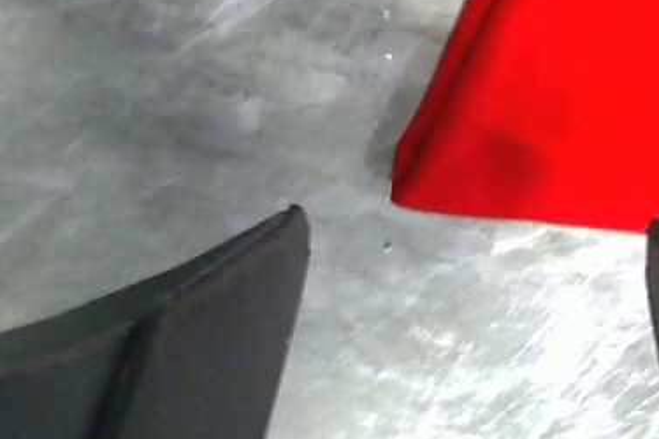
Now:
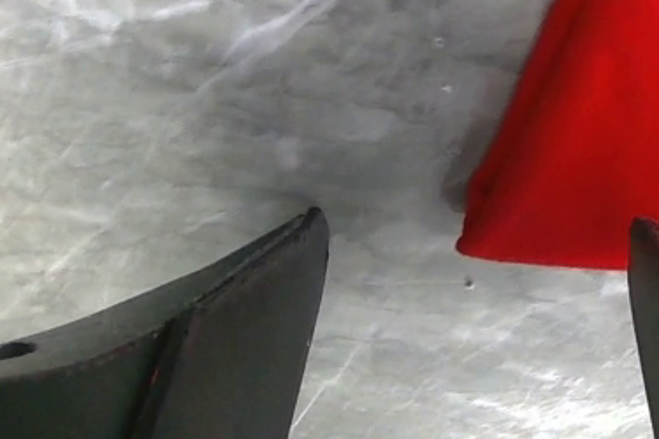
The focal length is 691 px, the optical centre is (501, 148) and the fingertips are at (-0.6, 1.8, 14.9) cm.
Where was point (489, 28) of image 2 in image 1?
[425, 4]
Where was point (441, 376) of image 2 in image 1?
[355, 348]
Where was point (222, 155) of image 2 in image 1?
[190, 115]
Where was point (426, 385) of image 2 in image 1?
[340, 359]
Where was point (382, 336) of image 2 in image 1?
[307, 305]
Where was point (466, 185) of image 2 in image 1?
[396, 146]
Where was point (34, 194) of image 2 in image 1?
out of view
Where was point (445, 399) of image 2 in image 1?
[355, 374]
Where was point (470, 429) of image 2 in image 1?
[373, 407]
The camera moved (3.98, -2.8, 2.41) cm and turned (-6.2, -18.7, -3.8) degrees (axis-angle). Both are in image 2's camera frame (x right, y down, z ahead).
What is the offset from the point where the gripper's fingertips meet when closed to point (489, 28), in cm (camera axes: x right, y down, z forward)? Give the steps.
Same point in image 1: (425, 4)
Lens distortion: small
With the camera's turn undone = (425, 4) rotated by (6.2, 18.7, 3.8) degrees = (667, -78)
Parallax in x = 667 - 489 = 178 px
Pixels from centre = 667 - 501 = 166 px
Depth = (focal length * move right - pixels from centre * move ahead) / parallax = (691 * 3.98 - 166 * 2.41) / 178 = (2750.18 - 400.06) / 178 = 2350.12 / 178 = 13.2 cm
Right of the camera = (x - centre x) * depth / focal length = (489 - 501) * 13.2 / 691 = -0.2 cm
Down from the camera = (y - centre y) * depth / focal length = (28 - 148) * 13.2 / 691 = -2.3 cm
From the fingertips = (right, down, depth) - fingertips = (-0.2, -2.3, 13.2) - (-0.6, 1.8, 14.9) = (0.4, -4.1, -1.7) cm
Between the fingers? no
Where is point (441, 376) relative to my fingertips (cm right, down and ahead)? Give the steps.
Same point in image 1: (355, 348)
Lens distortion: small
With the camera's turn undone = (355, 348) rotated by (6.2, 18.7, 3.8) degrees = (574, 264)
Parallax in x = 574 - 441 = 133 px
Pixels from centre = 574 - 501 = 73 px
Depth = (focal length * move right - pixels from centre * move ahead) / parallax = (691 * 3.98 - 73 * 2.41) / 133 = (2750.18 - 175.93) / 133 = 2574.25 / 133 = 19.4 cm
Right of the camera = (x - centre x) * depth / focal length = (441 - 501) * 19.4 / 691 = -1.7 cm
Down from the camera = (y - centre y) * depth / focal length = (376 - 148) * 19.4 / 691 = 6.4 cm
From the fingertips = (right, down, depth) - fingertips = (-1.7, 6.4, 19.4) - (-0.6, 1.8, 14.9) = (-1.1, 4.6, 4.5) cm
Between the fingers? no
